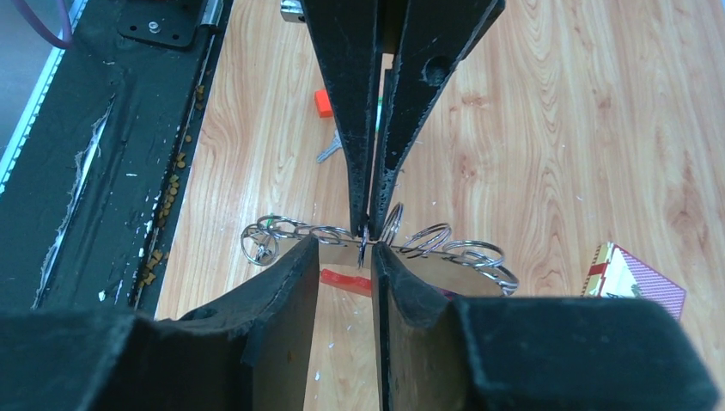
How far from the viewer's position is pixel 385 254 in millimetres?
124

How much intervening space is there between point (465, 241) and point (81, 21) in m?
0.435

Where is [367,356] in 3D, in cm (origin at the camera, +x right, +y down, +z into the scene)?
(0.4, 13.0, 31.9)

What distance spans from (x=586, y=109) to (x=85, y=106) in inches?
21.53

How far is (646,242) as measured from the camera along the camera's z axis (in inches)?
16.29

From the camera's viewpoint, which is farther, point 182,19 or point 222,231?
point 182,19

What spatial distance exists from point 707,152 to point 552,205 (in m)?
0.255

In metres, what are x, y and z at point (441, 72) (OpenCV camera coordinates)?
(0.022, -0.037, 0.102)

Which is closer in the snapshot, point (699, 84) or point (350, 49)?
point (350, 49)

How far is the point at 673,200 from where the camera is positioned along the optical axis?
439 millimetres

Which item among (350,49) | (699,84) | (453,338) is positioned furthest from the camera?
(699,84)

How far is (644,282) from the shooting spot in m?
0.373

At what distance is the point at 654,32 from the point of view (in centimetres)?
52.6

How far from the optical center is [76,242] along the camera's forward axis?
300 millimetres

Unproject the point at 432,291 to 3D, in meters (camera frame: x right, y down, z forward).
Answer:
(0.017, 0.021, 0.092)

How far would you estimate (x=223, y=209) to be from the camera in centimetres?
33.2

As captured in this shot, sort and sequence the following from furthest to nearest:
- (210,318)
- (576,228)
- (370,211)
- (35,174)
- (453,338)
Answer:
(576,228) > (35,174) > (370,211) > (210,318) > (453,338)

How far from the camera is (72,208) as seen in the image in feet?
0.999

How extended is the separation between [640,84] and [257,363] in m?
0.605

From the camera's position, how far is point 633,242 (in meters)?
0.410

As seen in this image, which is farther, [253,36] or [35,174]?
[253,36]

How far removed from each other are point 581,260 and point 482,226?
11.5 centimetres

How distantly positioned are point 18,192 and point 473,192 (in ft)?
1.350
